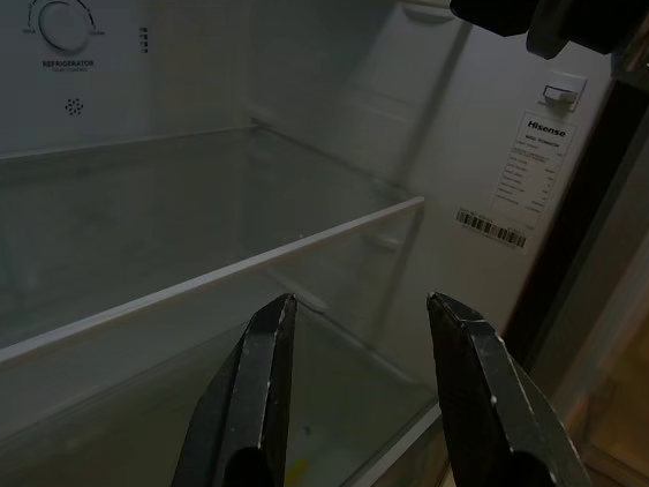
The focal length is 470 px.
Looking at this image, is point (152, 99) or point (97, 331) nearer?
point (97, 331)

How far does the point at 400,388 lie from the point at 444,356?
18.71 inches

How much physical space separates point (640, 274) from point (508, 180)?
0.403 feet

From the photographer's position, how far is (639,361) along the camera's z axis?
1.254 ft

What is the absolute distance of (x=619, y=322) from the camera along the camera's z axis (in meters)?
0.356

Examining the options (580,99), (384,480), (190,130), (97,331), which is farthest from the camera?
(190,130)

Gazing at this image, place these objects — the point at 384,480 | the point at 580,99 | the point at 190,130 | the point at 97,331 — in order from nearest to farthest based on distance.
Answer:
the point at 97,331, the point at 580,99, the point at 384,480, the point at 190,130

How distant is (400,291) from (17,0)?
0.429 metres

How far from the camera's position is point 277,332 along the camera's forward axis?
8.6 centimetres

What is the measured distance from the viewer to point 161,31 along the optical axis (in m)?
0.485

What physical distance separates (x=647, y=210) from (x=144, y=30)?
47.2cm

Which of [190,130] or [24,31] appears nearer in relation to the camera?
[24,31]

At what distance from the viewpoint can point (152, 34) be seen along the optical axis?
47.9 centimetres

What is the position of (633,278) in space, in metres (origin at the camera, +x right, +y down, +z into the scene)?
(0.230, 0.026, 0.342)

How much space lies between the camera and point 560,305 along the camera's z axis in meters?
0.403

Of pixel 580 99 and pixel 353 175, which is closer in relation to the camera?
pixel 580 99

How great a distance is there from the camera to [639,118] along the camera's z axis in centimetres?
33.1

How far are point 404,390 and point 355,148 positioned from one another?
280 mm

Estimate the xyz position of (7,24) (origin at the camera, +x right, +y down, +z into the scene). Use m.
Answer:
(-0.258, -0.178, 0.393)

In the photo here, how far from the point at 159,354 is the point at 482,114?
1.417 feet

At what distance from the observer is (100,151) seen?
481 millimetres

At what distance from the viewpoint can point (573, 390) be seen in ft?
1.315

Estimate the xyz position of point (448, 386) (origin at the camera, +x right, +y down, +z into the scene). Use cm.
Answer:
(2.4, 2.8, 9.0)
